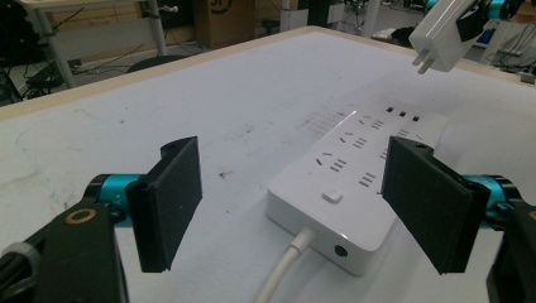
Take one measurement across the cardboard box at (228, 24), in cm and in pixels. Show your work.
Physical size ≈ 57.5 cm
Opposite edges: (195, 24), (254, 24)
Apparent size = 254 − 195 = 59 px
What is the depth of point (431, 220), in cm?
8.0
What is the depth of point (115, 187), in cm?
7.5
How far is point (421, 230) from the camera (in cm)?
8.5
